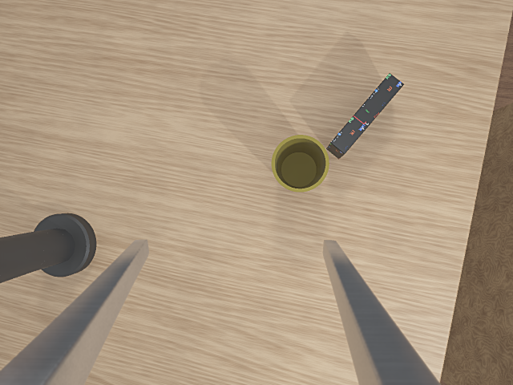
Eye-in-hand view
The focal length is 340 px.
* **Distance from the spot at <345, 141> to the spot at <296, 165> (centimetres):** 8.0cm
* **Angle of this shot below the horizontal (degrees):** 84°
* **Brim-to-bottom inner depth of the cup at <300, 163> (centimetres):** 8.4cm
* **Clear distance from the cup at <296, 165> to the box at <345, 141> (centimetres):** 1.5cm
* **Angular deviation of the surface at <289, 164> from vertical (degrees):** 90°
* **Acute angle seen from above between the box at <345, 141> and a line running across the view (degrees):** 50°
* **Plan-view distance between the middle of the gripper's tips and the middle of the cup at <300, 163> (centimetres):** 6.6cm
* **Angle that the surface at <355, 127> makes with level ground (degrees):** 0°
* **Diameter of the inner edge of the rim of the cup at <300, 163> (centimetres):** 5.7cm
